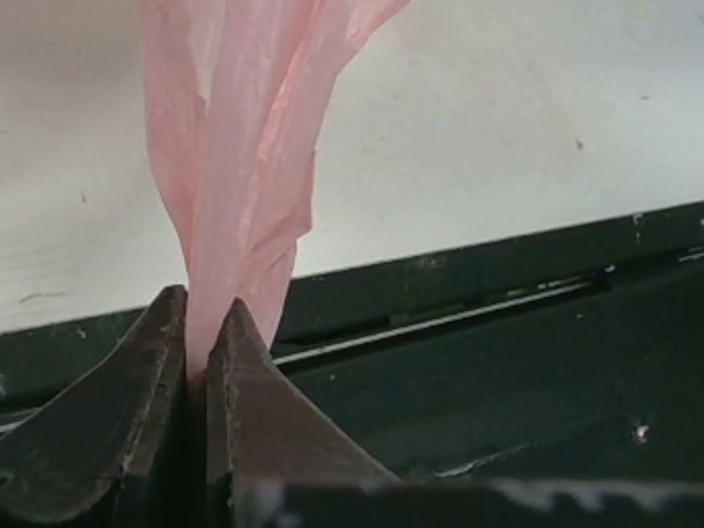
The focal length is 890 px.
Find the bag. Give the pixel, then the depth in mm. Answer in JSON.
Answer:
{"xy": [252, 15], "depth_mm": 113}

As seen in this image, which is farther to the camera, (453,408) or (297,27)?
(453,408)

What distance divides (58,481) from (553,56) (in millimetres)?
381

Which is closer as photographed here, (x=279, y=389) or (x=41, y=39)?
(x=279, y=389)

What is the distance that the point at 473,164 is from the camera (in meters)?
0.397

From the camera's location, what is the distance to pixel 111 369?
104mm

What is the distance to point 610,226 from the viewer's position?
0.453m

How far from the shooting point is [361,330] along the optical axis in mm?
378

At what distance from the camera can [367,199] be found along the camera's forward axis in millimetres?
367

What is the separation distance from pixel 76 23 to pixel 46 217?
0.067 metres

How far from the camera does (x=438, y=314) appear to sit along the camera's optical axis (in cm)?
39.9

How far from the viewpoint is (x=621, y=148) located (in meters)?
0.450

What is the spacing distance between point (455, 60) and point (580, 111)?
0.080m

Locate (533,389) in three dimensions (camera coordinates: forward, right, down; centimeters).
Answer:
(43.2, 8.3, 5.8)

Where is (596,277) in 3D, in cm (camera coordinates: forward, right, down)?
(45.6, 11.8, 0.6)

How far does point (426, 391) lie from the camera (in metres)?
0.396

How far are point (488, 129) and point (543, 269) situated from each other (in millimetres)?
75

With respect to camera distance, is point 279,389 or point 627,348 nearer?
point 279,389
